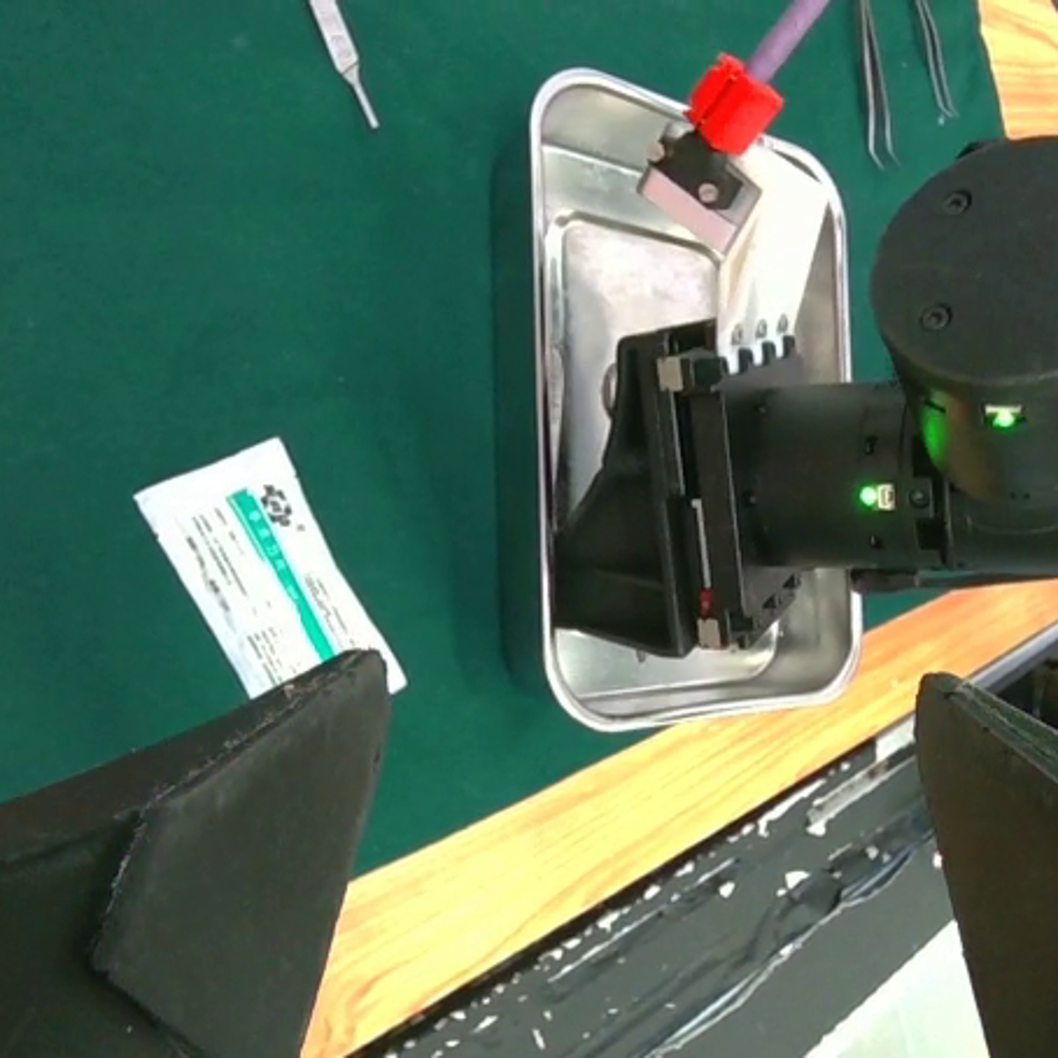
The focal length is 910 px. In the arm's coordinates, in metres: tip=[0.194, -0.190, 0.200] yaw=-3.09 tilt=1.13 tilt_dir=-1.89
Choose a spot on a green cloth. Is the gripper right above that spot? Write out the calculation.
Green cloth: at (166, 262)
Where the gripper would land: (308, 676)
Error right in the picture ≈ -0.055 m
Error up in the picture ≈ 0.126 m
Picture right, in the arm's axes = (cos(yaw), sin(yaw)) = (cos(-3.09), sin(-3.09)) = (-0.999, -0.052)
Picture up, in the arm's axes = (-sin(yaw), cos(yaw)) = (0.052, -0.999)
Move = error right × picture right + error up × picture up = -0.055 × (-0.999, -0.052) + 0.126 × (0.052, -0.999) = (0.061, -0.123) m
New position = tip + move = (0.194, -0.190) + (0.061, -0.123) = (0.255, -0.313) m
Length of the move = √(0.061² + (-0.123)²) = 0.137 m
Lined up (within 0.02 m)? 0.137 ≥ 0.02, so no
